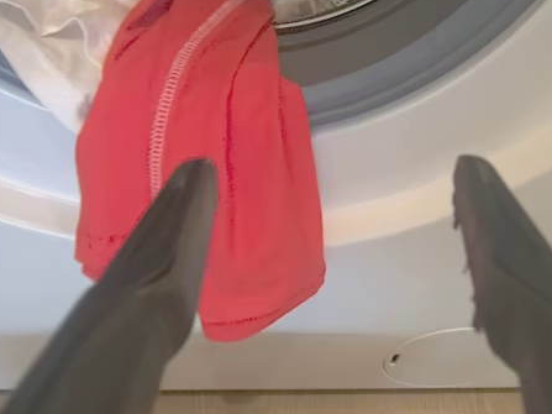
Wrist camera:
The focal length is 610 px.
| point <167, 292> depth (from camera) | 9.0 cm |
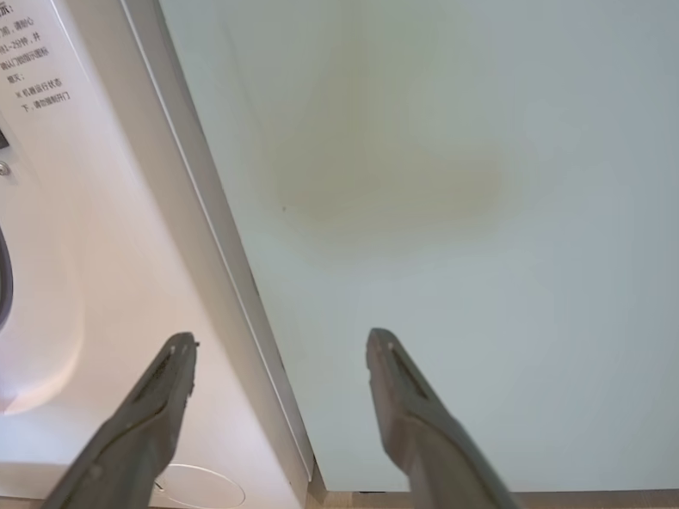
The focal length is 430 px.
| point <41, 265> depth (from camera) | 28.1 cm |
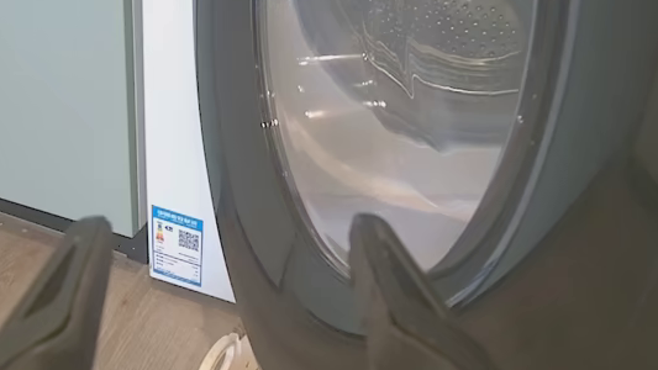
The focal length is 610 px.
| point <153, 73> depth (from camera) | 59.4 cm |
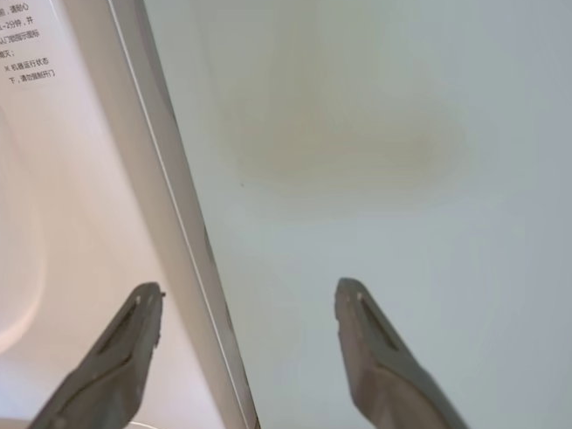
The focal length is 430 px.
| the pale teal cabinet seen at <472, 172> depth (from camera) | 25.6 cm |
